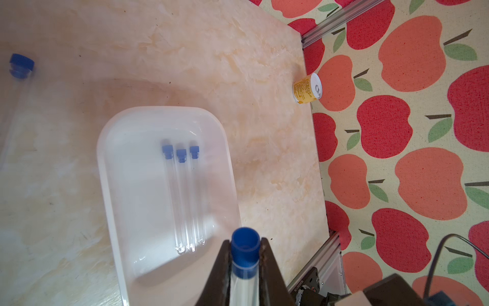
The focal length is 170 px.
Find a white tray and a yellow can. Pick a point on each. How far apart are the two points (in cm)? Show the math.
White tray: at (162, 277), depth ≈ 25.2 cm
Yellow can: at (308, 87), depth ≈ 51.7 cm
Offset across the image ≈ 47.6 cm
Depth offset = 51.7 - 25.2 = 26.5 cm
Distance = √(offset across the image² + depth offset²) = √(47.6² + 26.5²) = 54.5 cm
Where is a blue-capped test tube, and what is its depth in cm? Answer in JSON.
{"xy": [179, 219], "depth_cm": 27.6}
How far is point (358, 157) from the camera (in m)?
0.605
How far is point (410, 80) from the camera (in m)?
0.492
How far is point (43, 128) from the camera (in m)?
0.191
